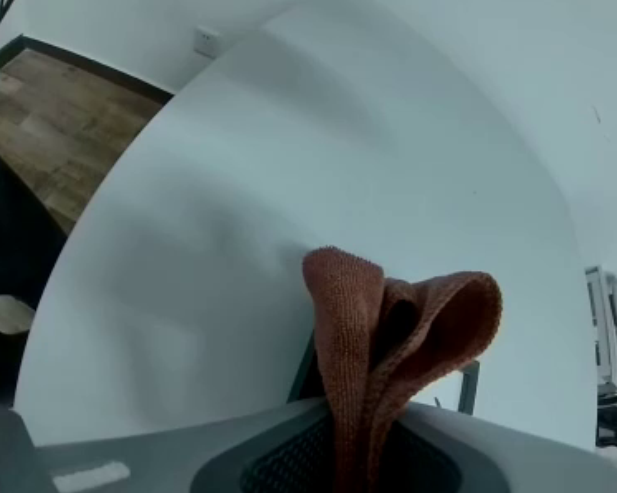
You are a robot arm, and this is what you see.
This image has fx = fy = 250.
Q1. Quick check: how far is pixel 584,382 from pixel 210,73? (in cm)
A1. roughly 82 cm

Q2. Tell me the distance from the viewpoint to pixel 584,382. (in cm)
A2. Close to 29 cm.

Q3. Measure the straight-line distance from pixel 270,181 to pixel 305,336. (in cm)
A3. Somewhere around 10 cm.

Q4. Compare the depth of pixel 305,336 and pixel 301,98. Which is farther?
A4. The more distant is pixel 301,98.

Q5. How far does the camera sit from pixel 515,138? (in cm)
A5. That's 49 cm.

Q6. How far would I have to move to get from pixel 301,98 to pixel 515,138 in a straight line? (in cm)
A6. Estimated: 62 cm.

